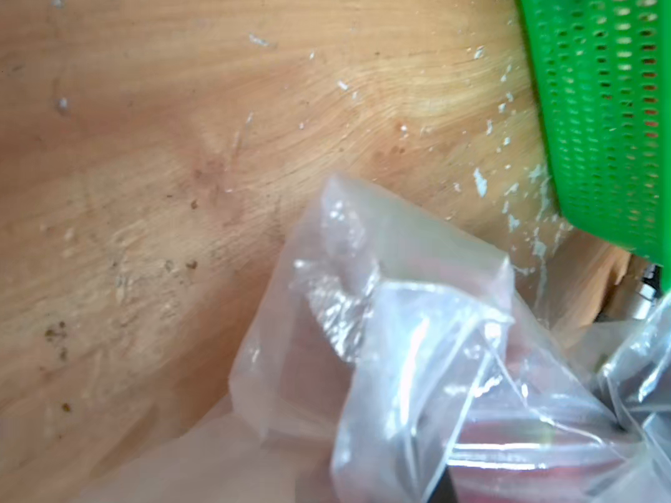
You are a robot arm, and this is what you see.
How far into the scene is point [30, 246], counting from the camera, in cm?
~12.8 cm.
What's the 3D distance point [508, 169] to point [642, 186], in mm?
~85 mm.
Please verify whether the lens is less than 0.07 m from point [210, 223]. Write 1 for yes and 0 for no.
0
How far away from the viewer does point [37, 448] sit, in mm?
~143 mm.
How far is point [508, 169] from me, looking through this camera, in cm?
~26.9 cm.
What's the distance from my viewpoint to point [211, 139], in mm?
~148 mm.
